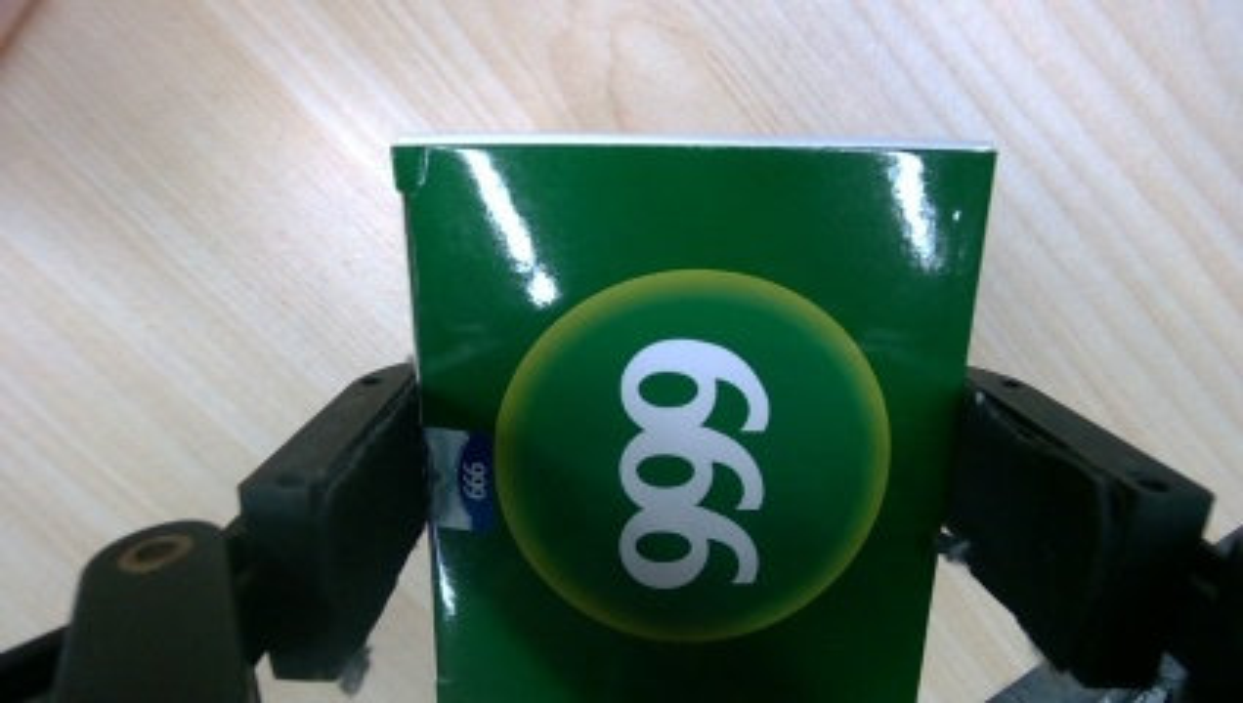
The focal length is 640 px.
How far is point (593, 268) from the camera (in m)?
0.079
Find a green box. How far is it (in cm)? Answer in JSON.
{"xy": [696, 300], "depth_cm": 7.9}
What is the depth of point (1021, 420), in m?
0.076
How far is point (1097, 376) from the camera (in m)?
0.167
